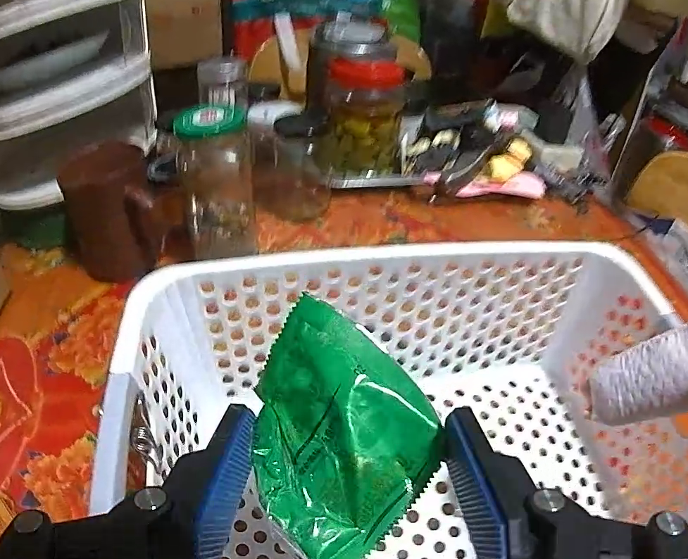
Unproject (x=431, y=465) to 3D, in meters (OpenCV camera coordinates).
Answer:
(0.025, 0.052, 0.113)

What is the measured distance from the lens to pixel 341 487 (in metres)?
0.110

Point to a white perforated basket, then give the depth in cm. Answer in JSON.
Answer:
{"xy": [360, 267], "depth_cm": 23.7}

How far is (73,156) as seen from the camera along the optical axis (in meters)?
0.350

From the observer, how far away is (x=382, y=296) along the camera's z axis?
253 mm

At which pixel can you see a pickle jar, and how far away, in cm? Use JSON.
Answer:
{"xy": [364, 118], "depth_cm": 47.6}

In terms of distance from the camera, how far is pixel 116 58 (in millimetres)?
371

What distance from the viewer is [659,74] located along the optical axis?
5.035 ft

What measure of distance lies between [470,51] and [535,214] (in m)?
0.680

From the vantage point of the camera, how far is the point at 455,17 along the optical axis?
3.018 ft

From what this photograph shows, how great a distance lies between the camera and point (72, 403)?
0.929ft

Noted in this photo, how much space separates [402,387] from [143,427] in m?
0.124

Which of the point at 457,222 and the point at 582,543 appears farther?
the point at 457,222

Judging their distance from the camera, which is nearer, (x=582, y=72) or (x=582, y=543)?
(x=582, y=543)

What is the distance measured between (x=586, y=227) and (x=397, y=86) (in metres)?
0.301

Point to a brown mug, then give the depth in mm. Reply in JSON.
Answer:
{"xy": [106, 210], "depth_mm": 335}

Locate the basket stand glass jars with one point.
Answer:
(215, 175)

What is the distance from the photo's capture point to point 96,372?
1.007 ft

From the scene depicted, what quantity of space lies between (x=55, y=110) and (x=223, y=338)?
29.9 centimetres

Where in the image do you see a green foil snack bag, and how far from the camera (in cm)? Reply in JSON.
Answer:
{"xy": [339, 422], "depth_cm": 11.6}

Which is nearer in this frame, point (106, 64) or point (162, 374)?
point (162, 374)

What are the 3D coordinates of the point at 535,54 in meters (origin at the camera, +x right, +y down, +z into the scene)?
(0.424, -0.511, 0.810)
